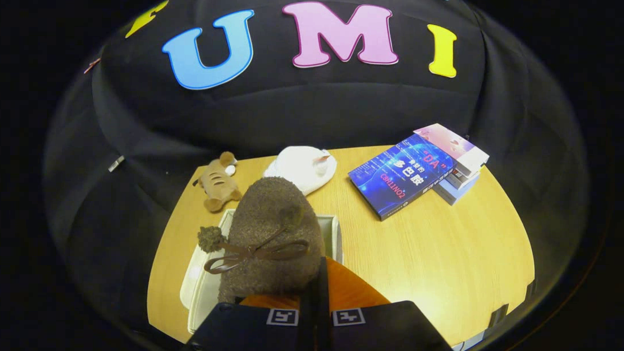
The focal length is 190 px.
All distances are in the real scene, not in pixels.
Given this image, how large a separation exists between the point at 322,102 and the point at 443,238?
59.4 cm

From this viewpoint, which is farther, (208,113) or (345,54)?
(208,113)

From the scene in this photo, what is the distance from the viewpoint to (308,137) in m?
0.703

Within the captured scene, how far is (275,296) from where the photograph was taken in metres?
0.083

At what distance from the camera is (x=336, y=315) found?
0.192 ft

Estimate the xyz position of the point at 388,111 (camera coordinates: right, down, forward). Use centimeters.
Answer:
(29.2, -28.7, 64.2)

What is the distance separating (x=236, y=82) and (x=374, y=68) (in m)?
0.453

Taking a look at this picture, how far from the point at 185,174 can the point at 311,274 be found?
3.058ft

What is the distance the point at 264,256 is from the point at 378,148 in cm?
62.2

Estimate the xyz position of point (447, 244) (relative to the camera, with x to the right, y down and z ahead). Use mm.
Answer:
(321, 182, 331)

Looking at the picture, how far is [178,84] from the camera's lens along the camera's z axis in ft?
1.511

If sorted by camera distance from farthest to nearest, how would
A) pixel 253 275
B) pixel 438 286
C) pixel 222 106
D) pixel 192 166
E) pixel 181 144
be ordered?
pixel 192 166
pixel 181 144
pixel 222 106
pixel 438 286
pixel 253 275

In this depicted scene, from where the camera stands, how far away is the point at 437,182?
0.410 metres

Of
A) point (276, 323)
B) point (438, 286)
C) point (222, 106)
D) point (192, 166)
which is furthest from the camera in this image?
point (192, 166)

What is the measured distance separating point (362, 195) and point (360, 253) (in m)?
0.183

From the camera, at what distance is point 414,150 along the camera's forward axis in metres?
0.476

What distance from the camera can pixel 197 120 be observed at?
0.596m

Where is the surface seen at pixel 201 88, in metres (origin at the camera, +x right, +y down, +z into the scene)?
(-0.381, -0.349, 0.496)

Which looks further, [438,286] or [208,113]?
[208,113]

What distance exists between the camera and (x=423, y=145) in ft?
1.553

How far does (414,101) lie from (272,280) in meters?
0.790

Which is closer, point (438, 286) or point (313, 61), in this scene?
point (438, 286)

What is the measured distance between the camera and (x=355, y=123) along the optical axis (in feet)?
2.211
